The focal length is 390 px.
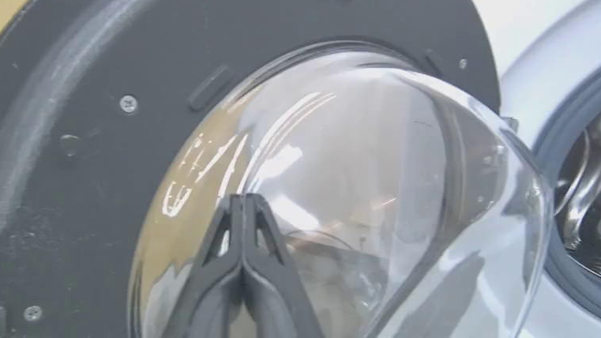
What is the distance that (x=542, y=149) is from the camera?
17.10 inches

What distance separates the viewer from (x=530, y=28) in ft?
1.298

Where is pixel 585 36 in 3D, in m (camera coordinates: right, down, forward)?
(0.269, -0.125, 0.395)

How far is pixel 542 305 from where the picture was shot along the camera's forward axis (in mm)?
483

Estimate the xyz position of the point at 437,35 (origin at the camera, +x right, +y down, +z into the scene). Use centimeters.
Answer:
(9.0, -9.0, 27.5)

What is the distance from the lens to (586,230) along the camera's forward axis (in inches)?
30.51

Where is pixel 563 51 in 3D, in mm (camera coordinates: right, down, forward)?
(254, -114, 405)

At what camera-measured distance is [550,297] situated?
1.566 ft

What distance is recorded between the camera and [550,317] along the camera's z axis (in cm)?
48.4

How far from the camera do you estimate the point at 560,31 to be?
1.311 ft

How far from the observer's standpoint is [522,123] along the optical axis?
43.8cm

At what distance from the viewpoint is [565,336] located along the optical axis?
0.481 metres
